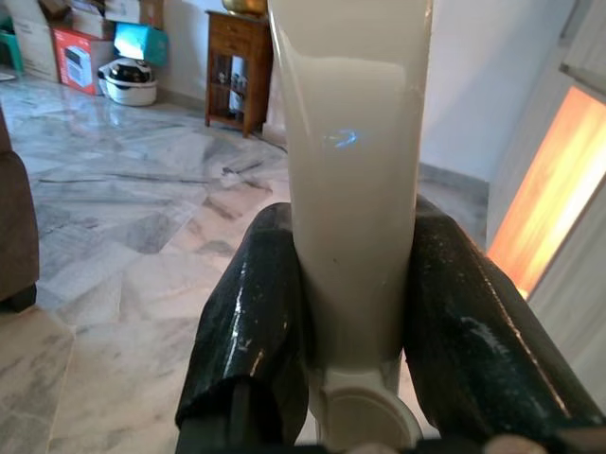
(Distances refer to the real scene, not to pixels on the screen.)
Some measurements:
Compute the norm of the vector from pixel (367, 218) to pixel (42, 352).
114.2 cm

Which sits further from the lens, pixel (153, 288) or pixel (356, 324)?
Pixel (153, 288)

Guess how far pixel (229, 431) is from the lens.
7.2 cm

